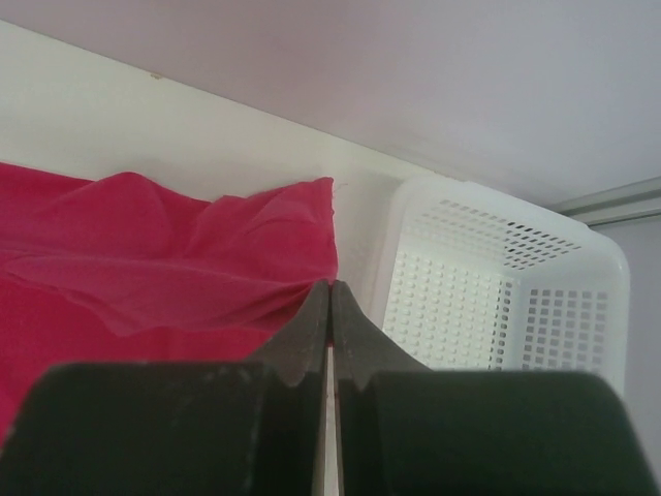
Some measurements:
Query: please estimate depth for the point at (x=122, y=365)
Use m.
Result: I'd estimate 0.034 meters.
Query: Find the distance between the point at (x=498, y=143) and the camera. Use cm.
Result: Roughly 38.0 centimeters from the viewpoint.
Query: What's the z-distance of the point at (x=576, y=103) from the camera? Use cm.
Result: Somewhere near 30.5 centimeters.
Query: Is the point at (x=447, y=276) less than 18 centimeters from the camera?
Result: No
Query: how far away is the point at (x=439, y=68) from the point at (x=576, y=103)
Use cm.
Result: My estimate is 11.0 centimeters.
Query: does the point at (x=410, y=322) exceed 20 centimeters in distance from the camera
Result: Yes
